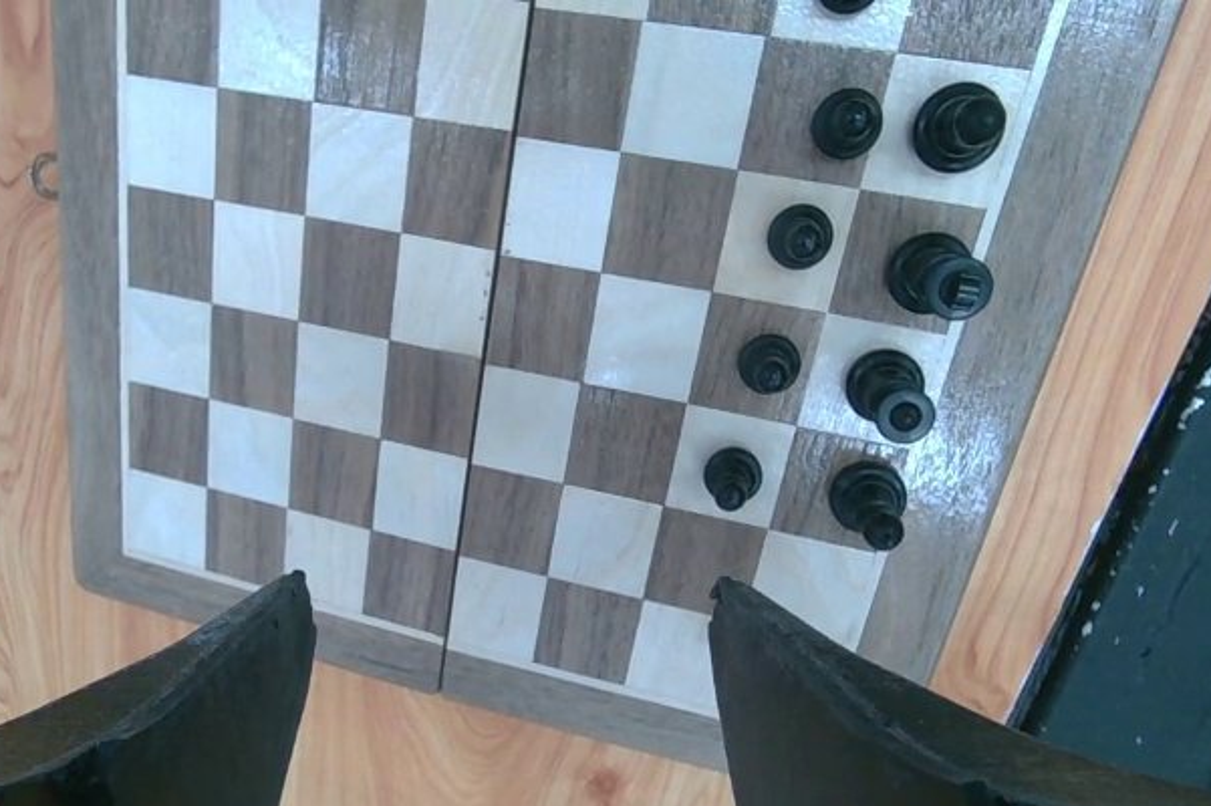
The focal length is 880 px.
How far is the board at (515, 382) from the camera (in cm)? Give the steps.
Real size ≈ 27.2 cm
Endpoints: (111, 382), (1036, 382)
Size in pixels = 1036 − 111 = 925 px
Depth = focal length × real size ÷ size in pixels = 880 × 27.2 ÷ 925 = 25.9 cm
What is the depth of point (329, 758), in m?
0.35
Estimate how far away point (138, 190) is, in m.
0.26
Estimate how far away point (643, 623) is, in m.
0.27
